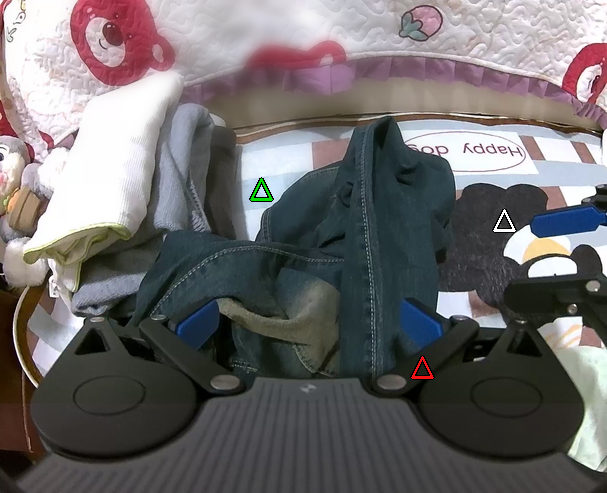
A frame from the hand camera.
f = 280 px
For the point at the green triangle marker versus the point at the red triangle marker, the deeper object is the point at the green triangle marker.
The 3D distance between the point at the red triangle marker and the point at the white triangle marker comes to 16 in.
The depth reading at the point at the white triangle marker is 14 in.
